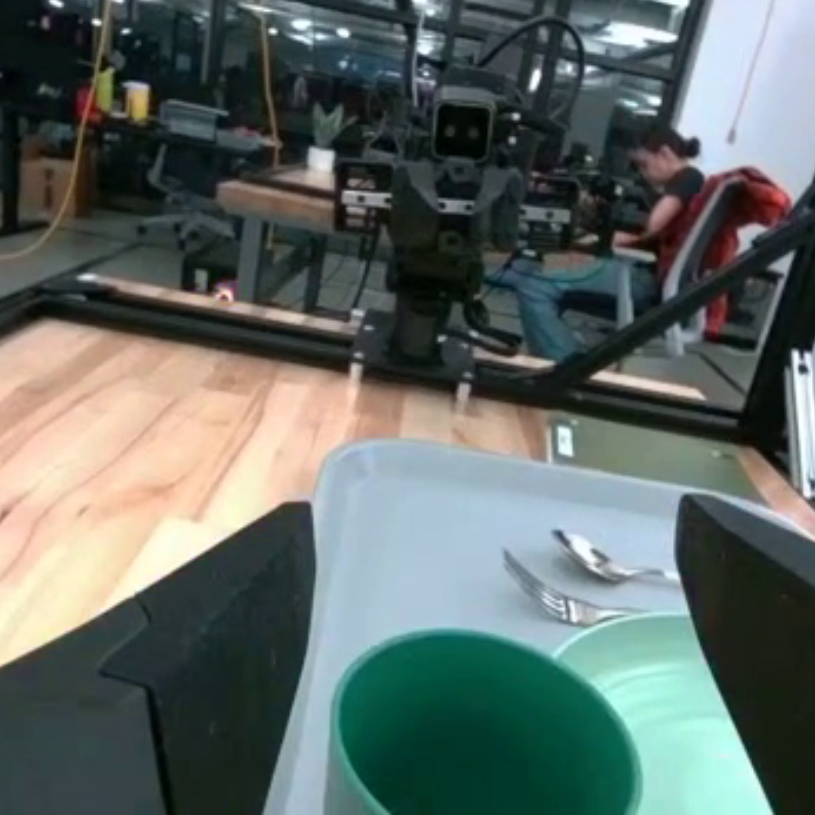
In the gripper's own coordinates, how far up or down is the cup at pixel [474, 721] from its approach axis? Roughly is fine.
12 centimeters down.
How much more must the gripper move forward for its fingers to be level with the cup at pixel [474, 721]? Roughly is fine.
Approx. 9 centimeters.
